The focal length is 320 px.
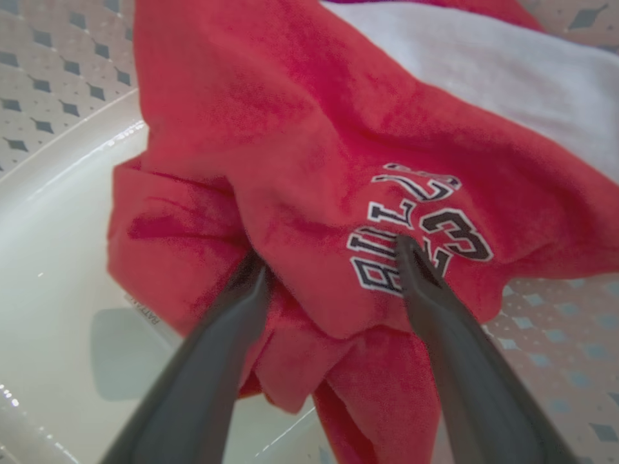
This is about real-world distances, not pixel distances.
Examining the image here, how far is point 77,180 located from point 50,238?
0.030 meters

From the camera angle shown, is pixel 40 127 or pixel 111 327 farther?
pixel 111 327

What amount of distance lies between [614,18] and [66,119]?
19.9cm

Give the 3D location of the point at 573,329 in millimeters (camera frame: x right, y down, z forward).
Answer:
(97, 37, 106)

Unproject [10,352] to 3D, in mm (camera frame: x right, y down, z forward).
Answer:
(-141, 57, 159)

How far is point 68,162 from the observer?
6.11 inches

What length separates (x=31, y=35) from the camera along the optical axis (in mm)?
104

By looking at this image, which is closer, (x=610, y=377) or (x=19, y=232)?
(x=610, y=377)

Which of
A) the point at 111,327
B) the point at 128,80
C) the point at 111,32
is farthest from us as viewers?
the point at 111,327

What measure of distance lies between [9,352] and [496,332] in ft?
0.738

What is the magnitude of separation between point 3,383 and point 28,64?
0.145m

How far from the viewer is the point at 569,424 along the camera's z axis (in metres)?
0.093

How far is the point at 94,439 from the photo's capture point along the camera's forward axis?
0.543 ft

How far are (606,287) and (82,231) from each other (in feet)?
0.738

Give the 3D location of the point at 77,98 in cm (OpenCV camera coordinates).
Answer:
(-9.4, -5.5, 13.5)

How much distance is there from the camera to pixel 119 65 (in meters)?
0.133

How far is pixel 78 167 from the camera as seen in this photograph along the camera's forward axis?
0.518 ft

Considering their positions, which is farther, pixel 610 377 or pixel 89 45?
pixel 89 45

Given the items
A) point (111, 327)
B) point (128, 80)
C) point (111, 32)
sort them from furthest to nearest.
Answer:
point (111, 327)
point (128, 80)
point (111, 32)

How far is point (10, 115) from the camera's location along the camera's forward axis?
12.4 cm

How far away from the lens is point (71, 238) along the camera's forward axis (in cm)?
16.1

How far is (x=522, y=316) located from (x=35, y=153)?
22.1cm

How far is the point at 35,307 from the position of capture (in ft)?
0.527
